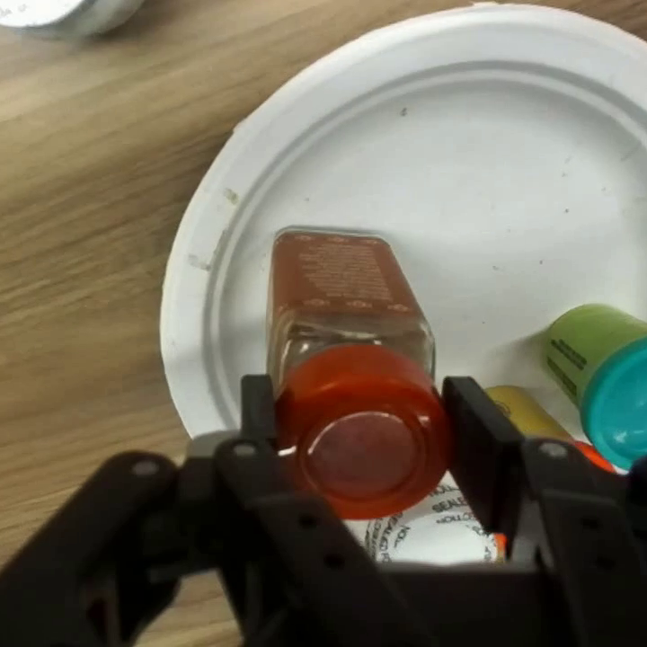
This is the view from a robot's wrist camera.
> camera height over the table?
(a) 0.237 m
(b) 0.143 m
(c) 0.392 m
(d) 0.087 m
a
